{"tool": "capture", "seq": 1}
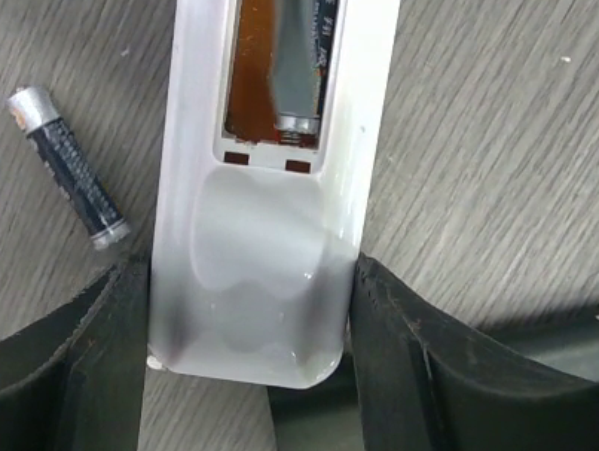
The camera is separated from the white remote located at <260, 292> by 13.4 centimeters.
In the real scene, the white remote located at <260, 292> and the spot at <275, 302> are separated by 0.4 centimeters, point to point.
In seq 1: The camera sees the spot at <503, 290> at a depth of 16.4 centimeters.
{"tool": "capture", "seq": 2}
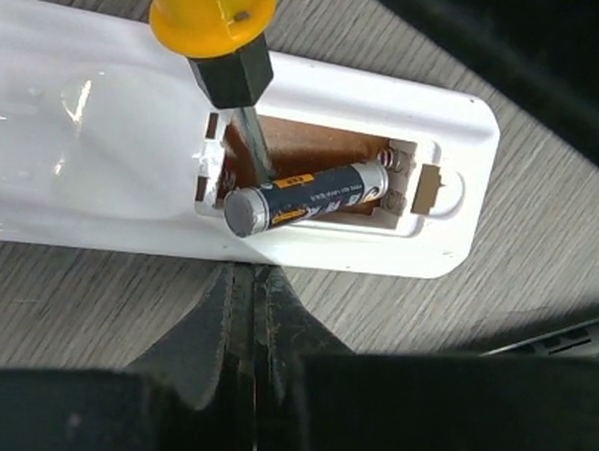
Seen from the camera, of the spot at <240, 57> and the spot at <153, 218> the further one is the spot at <153, 218>.
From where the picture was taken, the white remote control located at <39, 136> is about 11.6 centimeters away.
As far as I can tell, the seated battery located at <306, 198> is 12.5 centimeters from the camera.
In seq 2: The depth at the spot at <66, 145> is 11.8 centimeters.
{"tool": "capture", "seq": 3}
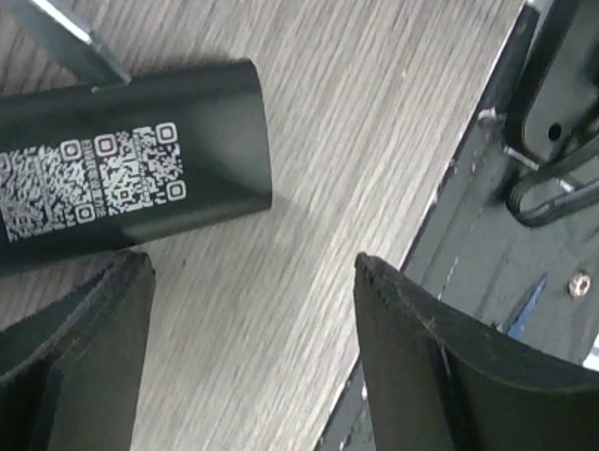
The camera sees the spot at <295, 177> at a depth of 16.6 centimeters.
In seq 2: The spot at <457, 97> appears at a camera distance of 14.7 centimeters.
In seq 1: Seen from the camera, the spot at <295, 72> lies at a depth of 12.4 centimeters.
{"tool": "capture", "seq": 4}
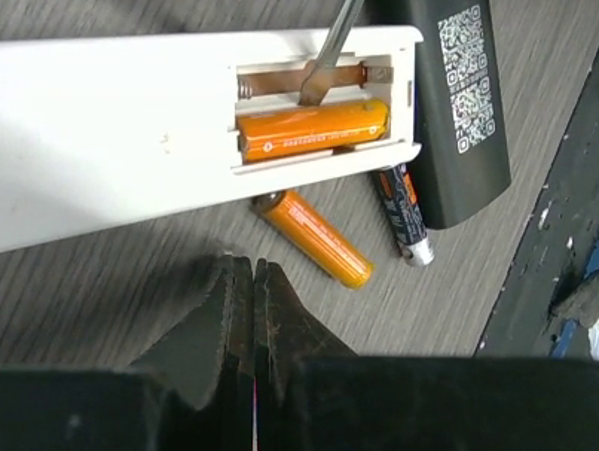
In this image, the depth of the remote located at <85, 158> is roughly 10.2 centimeters.
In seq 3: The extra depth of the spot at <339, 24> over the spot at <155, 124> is 3.1 centimeters.
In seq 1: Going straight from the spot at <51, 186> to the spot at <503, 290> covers 12.3 centimeters.
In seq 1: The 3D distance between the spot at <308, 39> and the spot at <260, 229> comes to 4.3 centimeters.
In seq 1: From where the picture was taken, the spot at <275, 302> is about 13.5 centimeters away.
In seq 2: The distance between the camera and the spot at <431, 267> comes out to 15.6 centimeters.
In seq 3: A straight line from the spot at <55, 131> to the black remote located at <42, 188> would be 1.3 centimeters long.
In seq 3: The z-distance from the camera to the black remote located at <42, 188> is 12.2 centimeters.
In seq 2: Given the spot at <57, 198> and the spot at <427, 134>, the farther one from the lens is the spot at <427, 134>.
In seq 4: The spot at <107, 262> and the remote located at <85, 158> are 3.6 centimeters apart.
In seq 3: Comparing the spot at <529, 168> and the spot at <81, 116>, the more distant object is the spot at <529, 168>.
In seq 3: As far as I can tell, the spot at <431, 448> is 8.8 centimeters from the camera.
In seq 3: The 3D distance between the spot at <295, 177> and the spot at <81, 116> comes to 6.5 centimeters.
